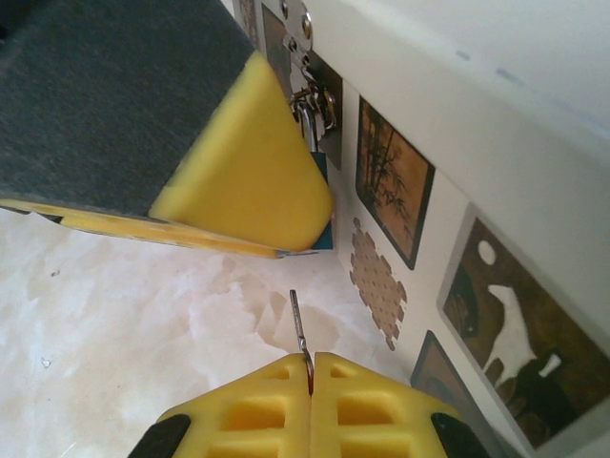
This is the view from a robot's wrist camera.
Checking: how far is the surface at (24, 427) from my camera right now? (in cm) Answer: Close to 16.7 centimeters.
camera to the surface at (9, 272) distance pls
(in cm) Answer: Maybe 23.0 centimeters.
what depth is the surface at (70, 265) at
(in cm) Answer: Roughly 22.1 centimeters.
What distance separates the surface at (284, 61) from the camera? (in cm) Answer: It's 11.5 centimeters away.
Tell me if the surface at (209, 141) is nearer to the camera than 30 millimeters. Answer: No.
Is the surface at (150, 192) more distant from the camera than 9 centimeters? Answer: No.
